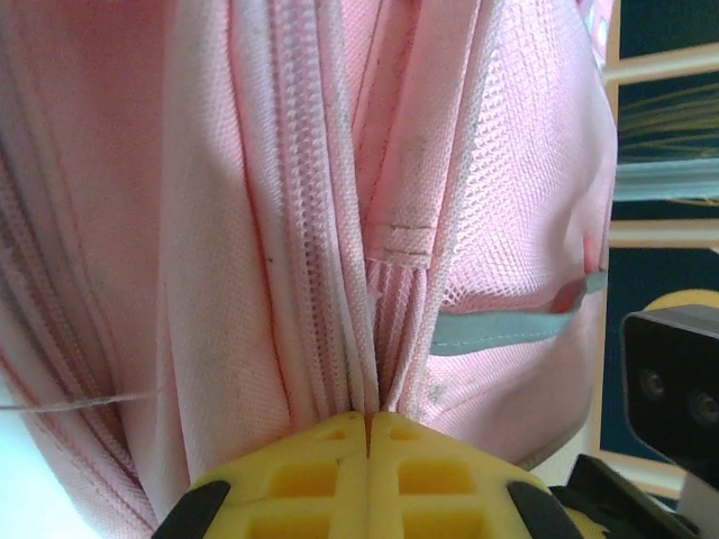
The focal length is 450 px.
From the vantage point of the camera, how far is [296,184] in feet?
0.256

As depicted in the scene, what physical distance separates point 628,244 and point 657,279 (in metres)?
0.067

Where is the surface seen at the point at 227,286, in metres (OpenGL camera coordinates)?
(-0.023, -0.003, -0.080)

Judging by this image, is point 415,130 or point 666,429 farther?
point 666,429

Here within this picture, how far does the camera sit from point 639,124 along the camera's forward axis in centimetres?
57.5

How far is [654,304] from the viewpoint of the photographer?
65.6 cm

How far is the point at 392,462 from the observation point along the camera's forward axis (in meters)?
0.070

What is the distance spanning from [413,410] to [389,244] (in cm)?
3.7

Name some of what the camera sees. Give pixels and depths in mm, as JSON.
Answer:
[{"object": "zipper", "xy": [303, 225], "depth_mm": 80}]

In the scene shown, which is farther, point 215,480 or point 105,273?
point 105,273

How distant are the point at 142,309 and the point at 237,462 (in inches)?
1.85

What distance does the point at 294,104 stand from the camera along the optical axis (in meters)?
0.075

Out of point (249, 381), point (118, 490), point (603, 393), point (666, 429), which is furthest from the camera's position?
point (603, 393)

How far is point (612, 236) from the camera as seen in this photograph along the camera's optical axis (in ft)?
2.309

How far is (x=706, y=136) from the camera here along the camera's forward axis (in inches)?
22.71

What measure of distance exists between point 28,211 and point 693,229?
80.1cm

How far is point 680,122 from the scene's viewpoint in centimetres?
56.0

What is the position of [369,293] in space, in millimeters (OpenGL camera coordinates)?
(2, -5, -94)
